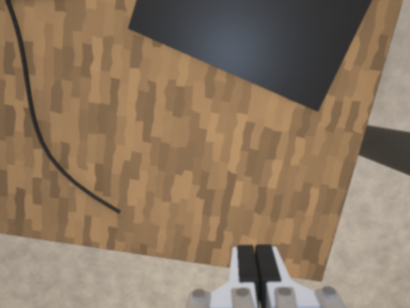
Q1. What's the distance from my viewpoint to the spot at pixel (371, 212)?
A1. Looks like 45.7 inches.

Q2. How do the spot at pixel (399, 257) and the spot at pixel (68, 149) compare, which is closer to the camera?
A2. The spot at pixel (68, 149), it seems.

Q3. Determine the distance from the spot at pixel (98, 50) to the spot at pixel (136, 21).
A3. Around 1.9 inches, point to point.

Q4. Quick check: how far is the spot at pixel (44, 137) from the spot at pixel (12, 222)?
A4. Just about 4.4 inches.

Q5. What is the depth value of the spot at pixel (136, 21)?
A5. That's 11.4 inches.

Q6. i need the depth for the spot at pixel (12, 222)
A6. Depth: 13.4 inches.

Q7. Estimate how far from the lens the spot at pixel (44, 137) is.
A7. Approximately 12.5 inches.

